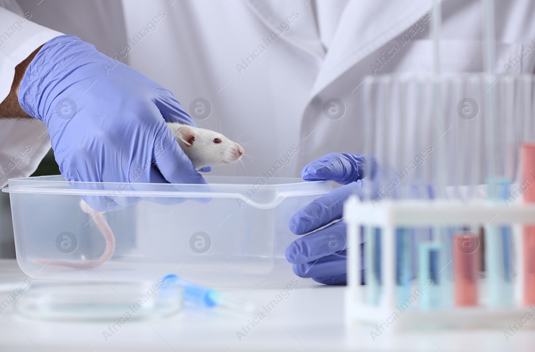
The picture puts the white rat at a depth of 65.4 centimeters.
From the lens, point <325, 190> is about 50.3 centimeters away.
The straight-line distance between the white rat near <199, 156> and the purple nitrile glove near <105, 119> is 12.8 centimeters.
Comparing point <521, 56> with the purple nitrile glove near <105, 119>, the object at greater depth is point <521, 56>.
In the comparison between point <55, 221> and point <265, 134>, the closer to the camera is point <55, 221>.
